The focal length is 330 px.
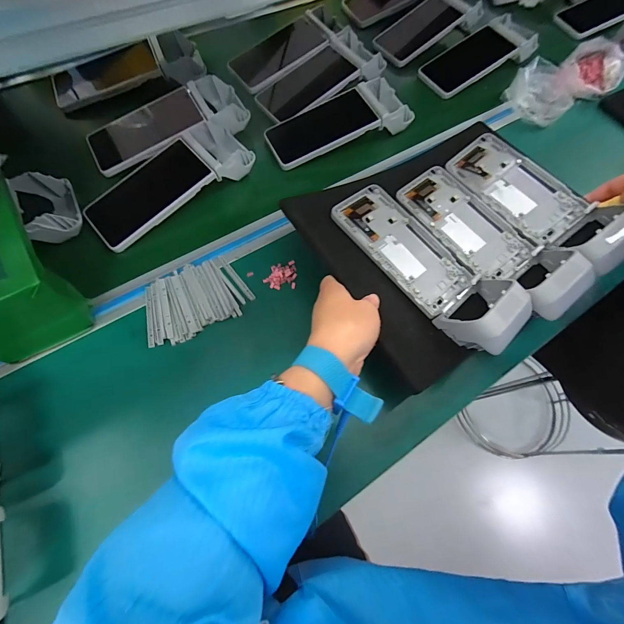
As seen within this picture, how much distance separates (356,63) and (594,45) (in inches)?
17.58

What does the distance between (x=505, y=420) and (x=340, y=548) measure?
3.182ft

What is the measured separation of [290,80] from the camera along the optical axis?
835 millimetres

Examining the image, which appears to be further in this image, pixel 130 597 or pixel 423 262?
pixel 423 262

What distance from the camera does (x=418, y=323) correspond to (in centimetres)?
34.2

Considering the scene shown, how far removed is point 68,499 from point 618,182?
0.68m

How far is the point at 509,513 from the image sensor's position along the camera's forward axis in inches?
40.79

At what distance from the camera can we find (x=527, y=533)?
1.01 metres

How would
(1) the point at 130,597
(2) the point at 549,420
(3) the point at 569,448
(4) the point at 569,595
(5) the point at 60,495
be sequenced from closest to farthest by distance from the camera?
1. (1) the point at 130,597
2. (4) the point at 569,595
3. (5) the point at 60,495
4. (3) the point at 569,448
5. (2) the point at 549,420

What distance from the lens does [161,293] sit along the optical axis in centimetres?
38.1

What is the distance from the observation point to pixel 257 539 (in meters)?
0.19

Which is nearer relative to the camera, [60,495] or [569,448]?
[60,495]

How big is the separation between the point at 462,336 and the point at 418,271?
0.08 metres

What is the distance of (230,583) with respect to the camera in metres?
0.18

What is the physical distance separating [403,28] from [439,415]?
32.84 inches

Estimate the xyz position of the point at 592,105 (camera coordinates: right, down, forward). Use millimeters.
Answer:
(507, -374, 599)

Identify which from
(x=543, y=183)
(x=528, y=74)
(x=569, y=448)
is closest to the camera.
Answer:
(x=543, y=183)

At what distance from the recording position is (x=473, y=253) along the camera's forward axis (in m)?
0.39

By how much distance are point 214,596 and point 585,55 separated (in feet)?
3.08

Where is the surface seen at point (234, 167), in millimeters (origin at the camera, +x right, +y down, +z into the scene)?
(-105, -196, 449)

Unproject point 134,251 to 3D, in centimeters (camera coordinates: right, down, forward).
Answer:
(-23.5, -8.0, 43.7)

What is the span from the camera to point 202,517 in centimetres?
17.7

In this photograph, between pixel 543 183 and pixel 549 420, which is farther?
pixel 549 420
